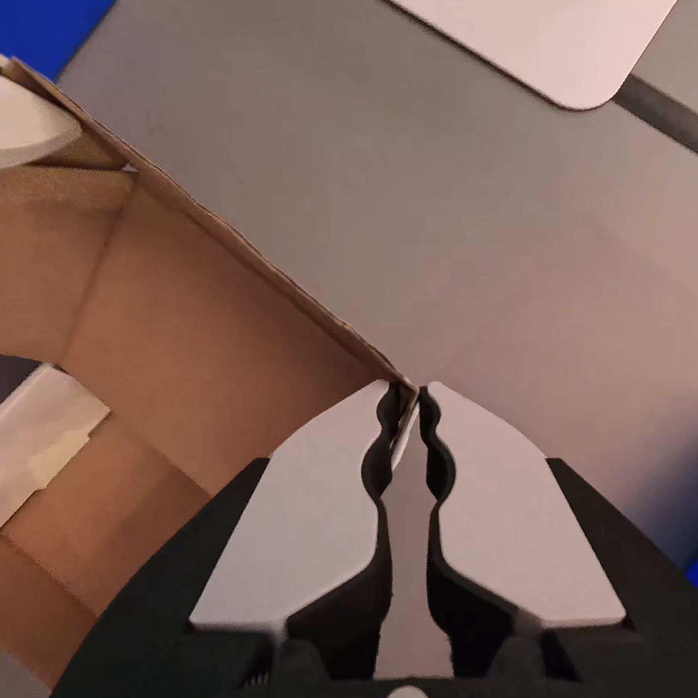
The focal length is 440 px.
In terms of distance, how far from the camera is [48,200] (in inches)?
7.20

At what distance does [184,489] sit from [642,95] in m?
0.374

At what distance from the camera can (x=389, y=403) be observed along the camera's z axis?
120 millimetres

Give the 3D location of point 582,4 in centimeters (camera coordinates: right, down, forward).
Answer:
(15.3, -21.6, 29.3)

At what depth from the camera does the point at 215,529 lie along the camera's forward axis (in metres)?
0.079

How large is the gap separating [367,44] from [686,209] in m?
0.228

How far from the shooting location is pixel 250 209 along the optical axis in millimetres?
300

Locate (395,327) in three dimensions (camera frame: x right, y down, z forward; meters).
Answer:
(0.032, -0.011, 0.271)

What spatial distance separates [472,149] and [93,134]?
206 mm

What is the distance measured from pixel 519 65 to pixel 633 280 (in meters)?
0.153

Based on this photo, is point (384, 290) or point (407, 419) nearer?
point (407, 419)

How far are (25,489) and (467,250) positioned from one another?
0.288 metres

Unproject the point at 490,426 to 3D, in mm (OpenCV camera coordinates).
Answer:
(35, 19, 100)

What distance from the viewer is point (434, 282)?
0.897 ft

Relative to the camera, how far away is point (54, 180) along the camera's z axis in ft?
0.590

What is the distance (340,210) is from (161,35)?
16.3cm

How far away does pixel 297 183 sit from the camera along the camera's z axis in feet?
0.981

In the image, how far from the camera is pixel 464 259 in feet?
0.898

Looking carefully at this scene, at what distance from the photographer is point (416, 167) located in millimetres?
290
